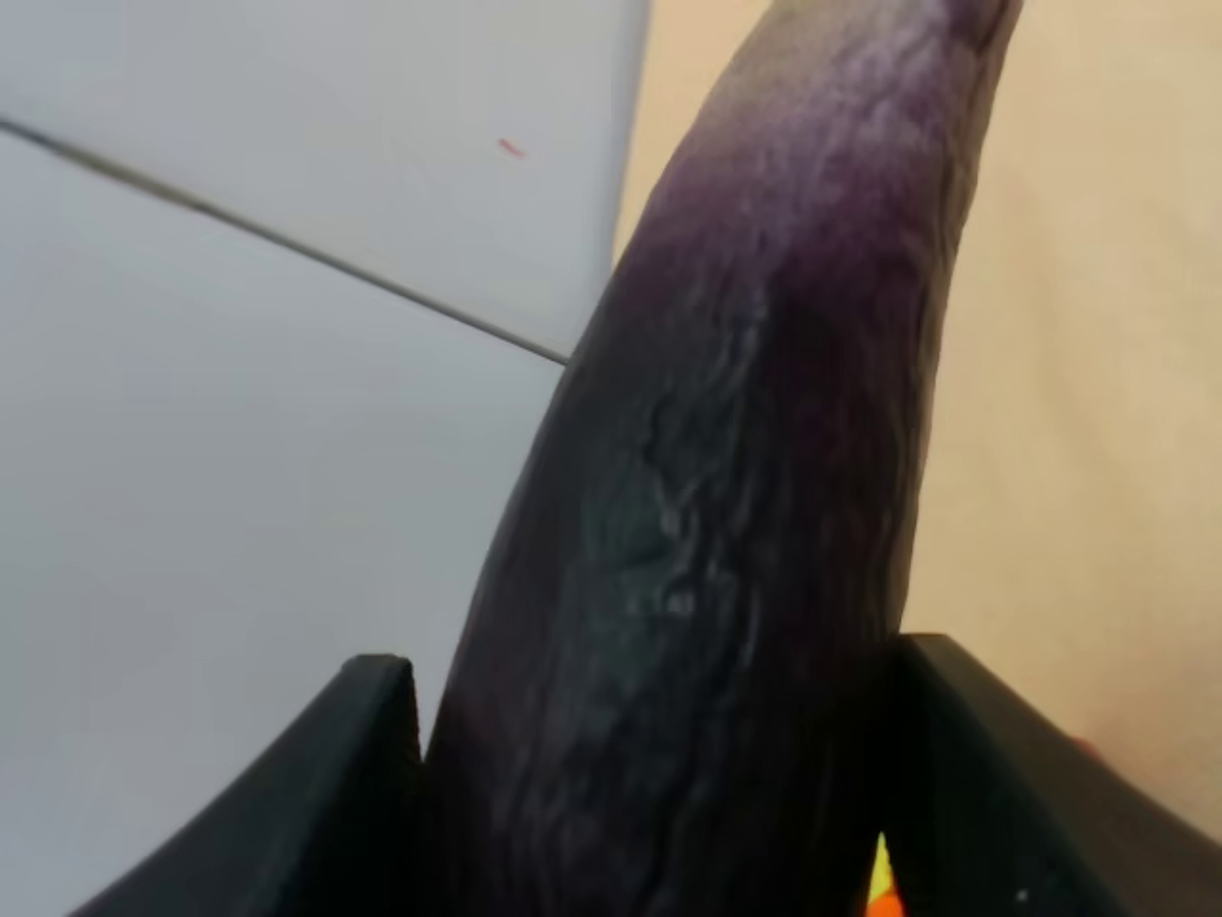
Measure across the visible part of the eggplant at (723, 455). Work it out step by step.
Real span ≈ 3.4 cm
Opposite edges: (544, 422), (919, 491)
Apparent span = sqrt((919 - 544)^2 + (491 - 422)^2) = 381 px
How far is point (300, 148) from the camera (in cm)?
40.0
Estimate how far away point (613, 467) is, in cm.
9.6
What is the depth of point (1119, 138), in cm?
31.8
